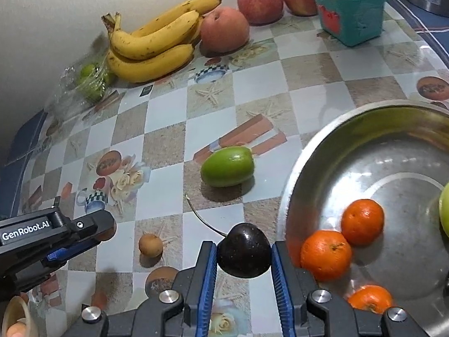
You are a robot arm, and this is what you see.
Of the dark cherry at 244,251 and the green fruit at 227,165, the smaller one in real life is the dark cherry.
In image terms, the vertical direction the dark cherry at 244,251 must move to reach the green fruit at 227,165 is up.
Pushing the green fruit at 227,165 to the dark cherry at 244,251 moves it, in depth from the camera, closer
